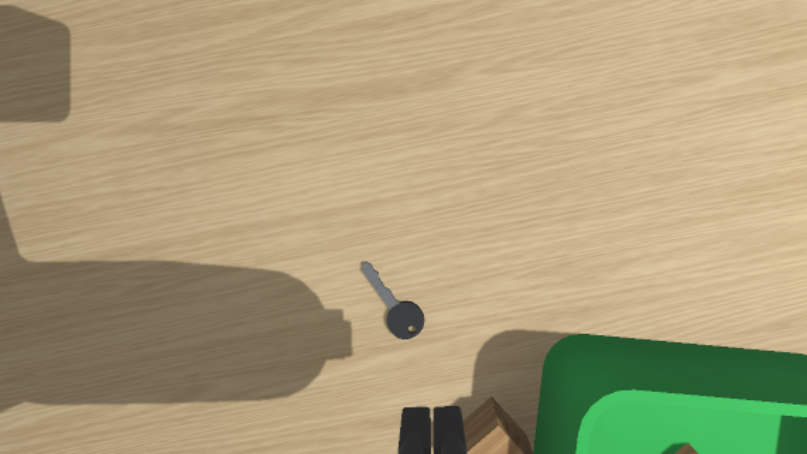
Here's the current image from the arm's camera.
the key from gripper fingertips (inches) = 3.3
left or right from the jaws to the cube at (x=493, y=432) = right
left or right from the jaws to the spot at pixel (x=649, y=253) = right
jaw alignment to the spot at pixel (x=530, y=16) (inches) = 2.0 to the right; 6.6 up
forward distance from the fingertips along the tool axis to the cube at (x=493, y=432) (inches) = 2.1
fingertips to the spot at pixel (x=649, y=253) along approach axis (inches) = 3.2
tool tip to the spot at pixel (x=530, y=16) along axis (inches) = 3.3
